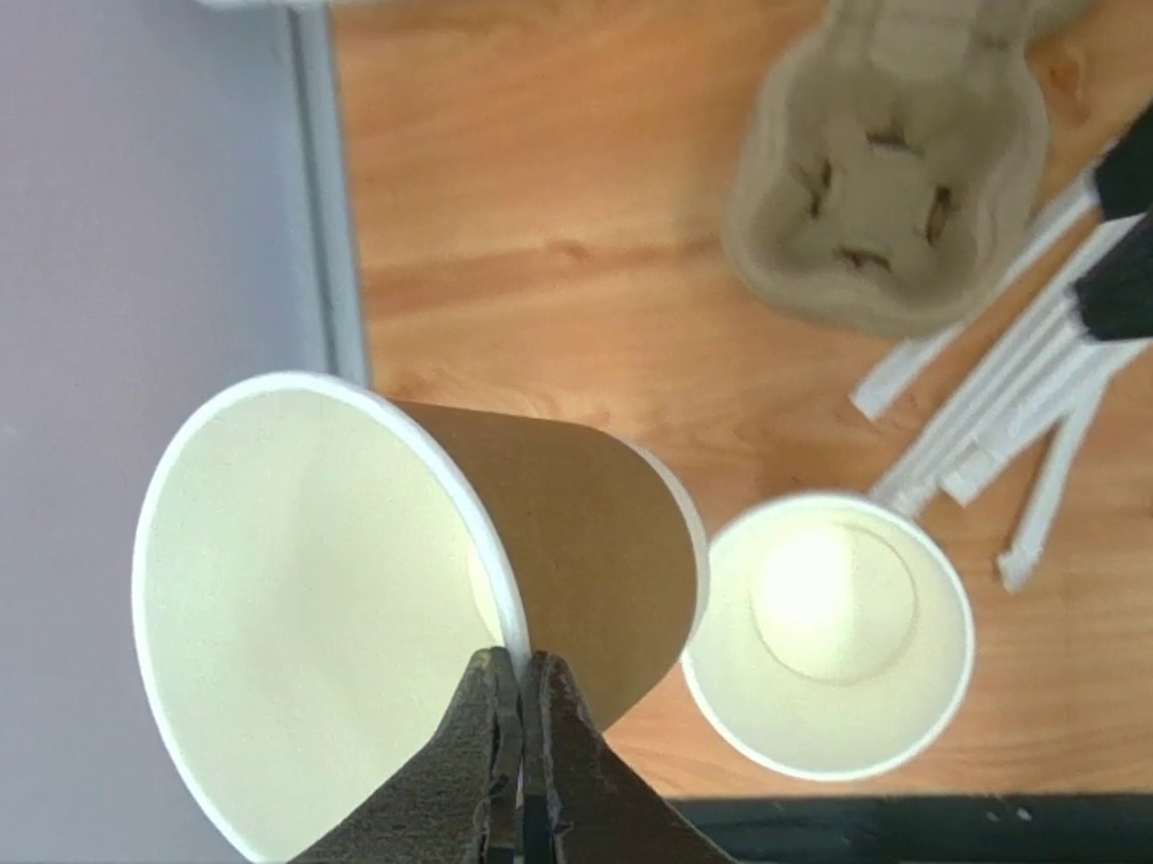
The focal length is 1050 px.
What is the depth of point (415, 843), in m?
0.080
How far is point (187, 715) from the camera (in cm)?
18.9
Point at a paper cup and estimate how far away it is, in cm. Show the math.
Pixel: (832, 641)
Endpoints: (799, 777), (869, 501)
Span in the image = sqrt((869 - 799)^2 + (777 - 501)^2) = 285 px
True span: about 8.7 cm
Depth = focal length * true span / span in the image = 1050 * 8.7 / 285 = 32.1 cm
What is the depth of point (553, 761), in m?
0.100
